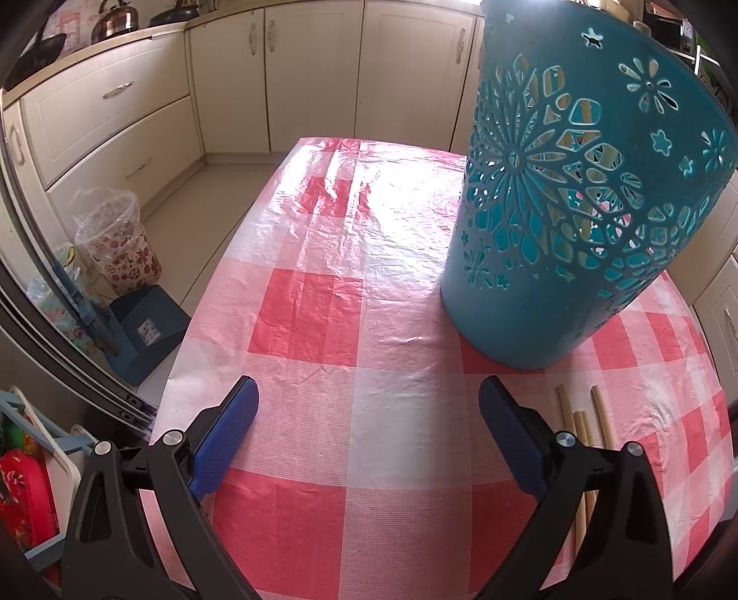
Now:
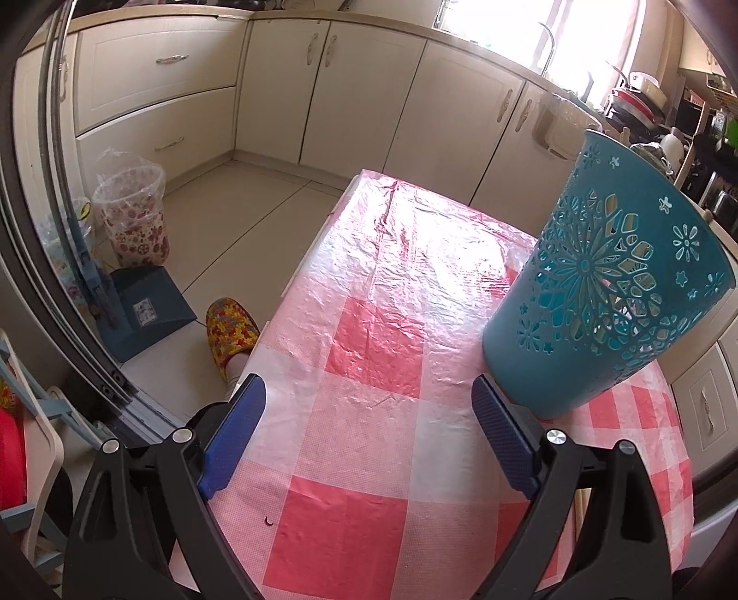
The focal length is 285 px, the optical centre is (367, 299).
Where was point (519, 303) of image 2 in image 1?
[460, 232]
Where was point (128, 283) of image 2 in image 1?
[127, 310]
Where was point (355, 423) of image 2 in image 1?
[280, 404]
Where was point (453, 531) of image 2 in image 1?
[409, 523]
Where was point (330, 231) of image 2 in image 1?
[256, 207]
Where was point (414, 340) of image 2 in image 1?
[350, 301]
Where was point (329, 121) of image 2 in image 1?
[288, 103]
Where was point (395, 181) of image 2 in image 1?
[337, 141]
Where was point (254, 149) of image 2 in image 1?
[224, 149]
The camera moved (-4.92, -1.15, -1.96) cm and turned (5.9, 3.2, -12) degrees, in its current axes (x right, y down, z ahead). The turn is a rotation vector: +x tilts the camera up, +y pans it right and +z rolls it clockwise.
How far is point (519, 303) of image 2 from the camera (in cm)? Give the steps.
In image 1: (460, 232)
Lens distortion: too large to triangulate
Depth by eye ≈ 15.3 cm
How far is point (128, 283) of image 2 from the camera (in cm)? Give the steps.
In image 1: (127, 310)
Lens distortion: too large to triangulate
Depth by eye ≈ 57.2 cm
